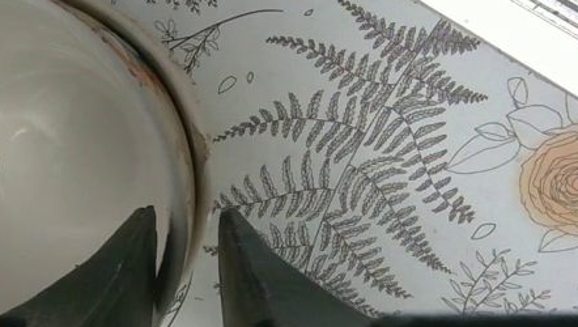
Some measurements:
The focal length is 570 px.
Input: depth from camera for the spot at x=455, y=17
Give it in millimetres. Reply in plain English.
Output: The spot at x=455, y=17 sits about 204 mm away.
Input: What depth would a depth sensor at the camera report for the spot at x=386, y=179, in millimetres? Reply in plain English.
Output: Depth: 220 mm.
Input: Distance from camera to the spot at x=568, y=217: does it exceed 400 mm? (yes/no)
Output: No.
